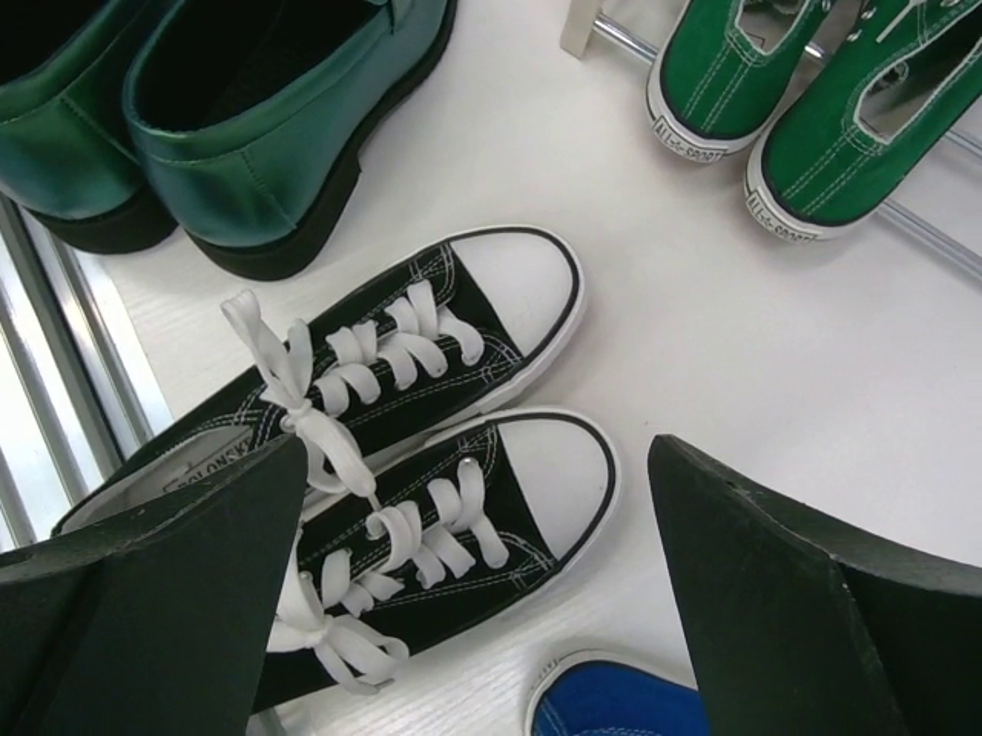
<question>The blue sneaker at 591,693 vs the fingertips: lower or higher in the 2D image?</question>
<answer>Lower</answer>
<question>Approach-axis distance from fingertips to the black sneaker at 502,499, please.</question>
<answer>Roughly 4.8cm</answer>
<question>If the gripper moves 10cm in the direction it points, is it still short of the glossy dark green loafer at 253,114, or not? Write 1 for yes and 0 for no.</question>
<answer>1</answer>
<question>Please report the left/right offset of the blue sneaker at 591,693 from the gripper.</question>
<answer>Right by 4.6cm</answer>
